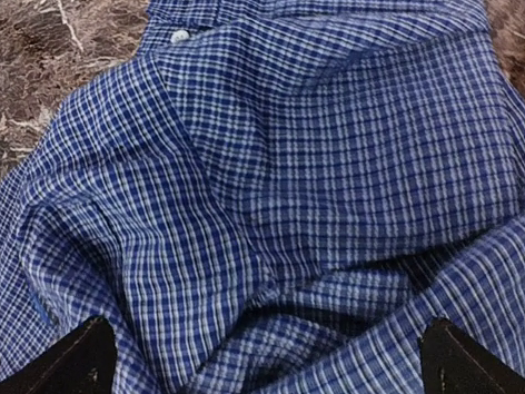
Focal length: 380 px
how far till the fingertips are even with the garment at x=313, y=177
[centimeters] 10.3cm
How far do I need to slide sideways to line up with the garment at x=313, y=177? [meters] 0.021m to the right
